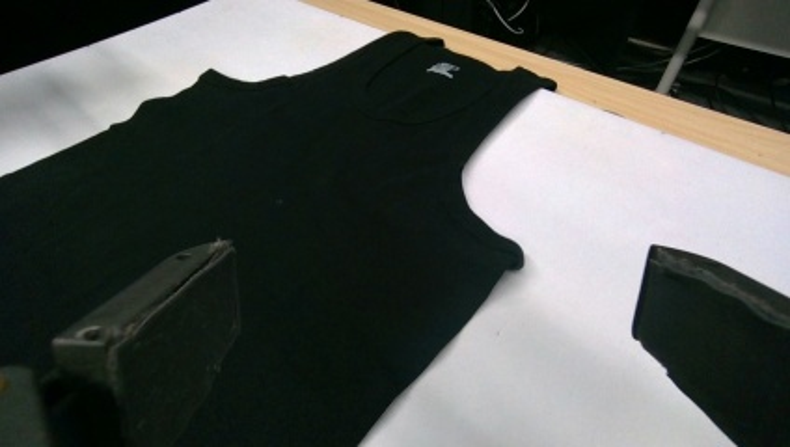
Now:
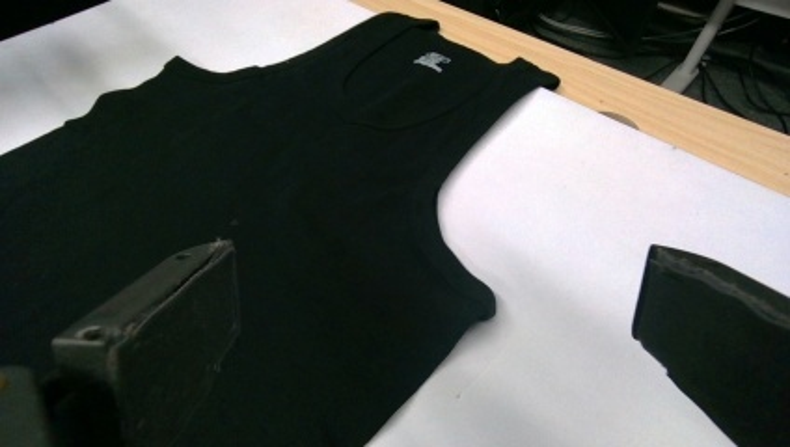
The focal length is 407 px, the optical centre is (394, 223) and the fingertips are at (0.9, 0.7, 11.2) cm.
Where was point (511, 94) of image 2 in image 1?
[516, 94]
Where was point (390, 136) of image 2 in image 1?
[413, 129]
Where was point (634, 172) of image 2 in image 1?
[630, 152]
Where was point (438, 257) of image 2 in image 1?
[468, 222]
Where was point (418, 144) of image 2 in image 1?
[439, 135]
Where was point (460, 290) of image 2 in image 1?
[491, 245]
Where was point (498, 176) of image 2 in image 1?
[513, 158]
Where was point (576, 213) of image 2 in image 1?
[584, 185]
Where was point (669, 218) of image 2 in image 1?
[665, 187]
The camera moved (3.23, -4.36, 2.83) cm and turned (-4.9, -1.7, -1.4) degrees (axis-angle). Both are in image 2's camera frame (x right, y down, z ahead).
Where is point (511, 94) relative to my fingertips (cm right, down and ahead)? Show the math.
Match in image 1: (516, 94)
Lens distortion: small
With the camera's turn undone = (516, 94) rotated by (4.9, 1.7, 1.4) degrees = (537, 56)
Parallax in y = 56 - 94 = -38 px
Pixels from centre = 56 - 223 = -167 px
Depth = (focal length * move down - pixels from centre * move ahead) / parallax = (407 * (-4.36) - (-167) * 2.83) / (-38) = (-1774.52 - (-472.61)) / (-38) = -1301.91 / (-38) = 34.3 cm
Right of the camera = (x - centre x) * depth / focal length = (511 - 394) * 34.3 / 407 = 9.9 cm
Down from the camera = (y - centre y) * depth / focal length = (94 - 223) * 34.3 / 407 = -10.9 cm
From the fingertips = (right, down, depth) - fingertips = (9.9, -10.9, 34.3) - (0.9, 0.7, 11.2) = (9.0, -11.6, 23.1) cm
Is that point where the fingertips would close? no
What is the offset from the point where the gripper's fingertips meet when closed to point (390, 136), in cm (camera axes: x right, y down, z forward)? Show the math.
Match in image 1: (413, 129)
Lens distortion: small
With the camera's turn undone = (413, 129) rotated by (4.9, 1.7, 1.4) degrees = (429, 92)
Parallax in y = 92 - 136 = -44 px
Pixels from centre = 92 - 223 = -131 px
Depth = (focal length * move down - pixels from centre * move ahead) / parallax = (407 * (-4.36) - (-131) * 2.83) / (-44) = (-1774.52 - (-370.73)) / (-44) = -1403.79 / (-44) = 31.9 cm
Right of the camera = (x - centre x) * depth / focal length = (390 - 394) * 31.9 / 407 = -0.3 cm
Down from the camera = (y - centre y) * depth / focal length = (136 - 223) * 31.9 / 407 = -6.8 cm
From the fingertips = (right, down, depth) - fingertips = (-0.3, -6.8, 31.9) - (0.9, 0.7, 11.2) = (-1.2, -7.5, 20.7) cm
Is that point where the fingertips would close? no
